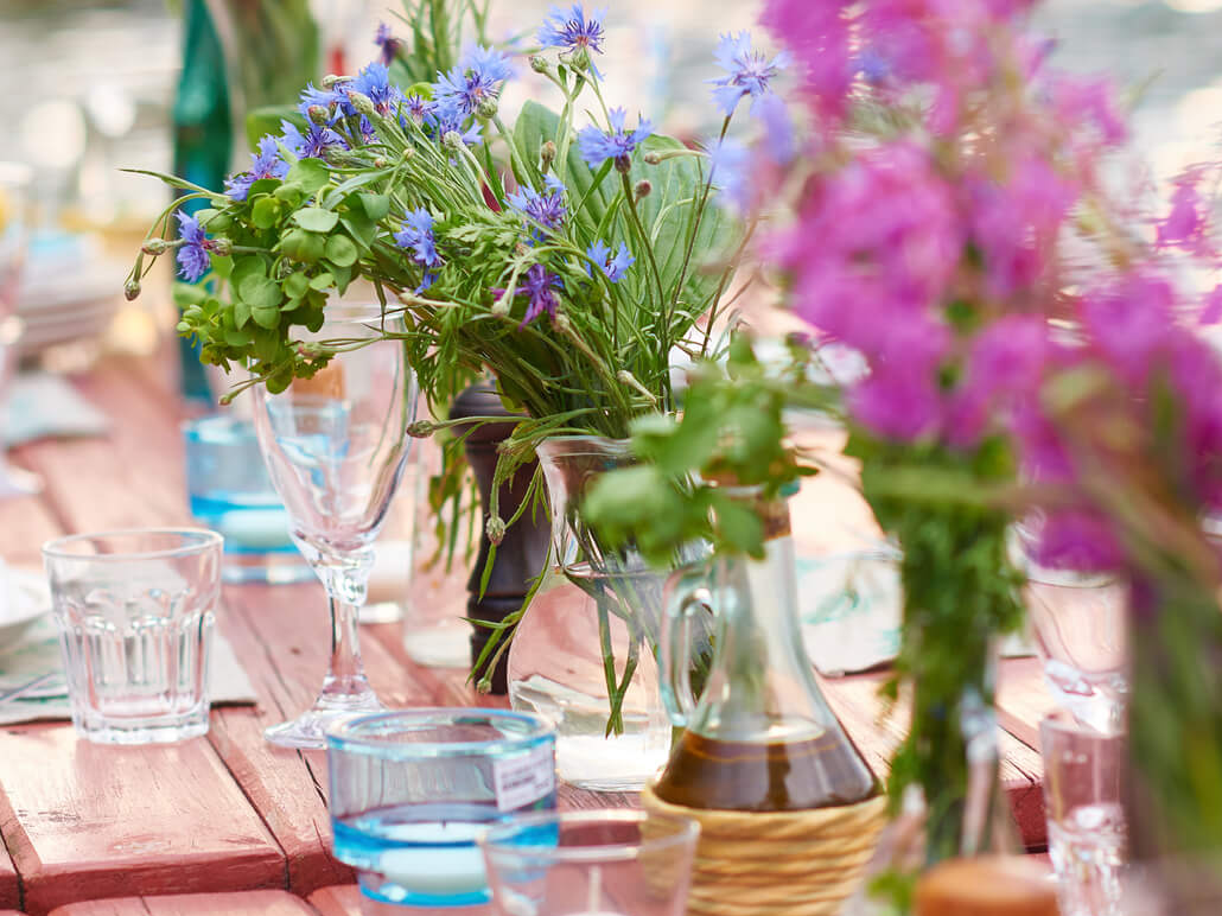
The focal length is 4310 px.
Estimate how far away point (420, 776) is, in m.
1.897
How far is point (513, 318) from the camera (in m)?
2.034
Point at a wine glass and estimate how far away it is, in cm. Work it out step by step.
Pixel: (337, 490)
Edge pixels: (317, 746), (348, 313)
Span in the image = √((348 − 317)² + (746 − 313)²) = 434 px
Real span ≈ 21.6 cm
Depth = focal length × real span / span in the image = 4310 × 21.6 / 434 = 214.5 cm
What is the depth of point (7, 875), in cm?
197.6
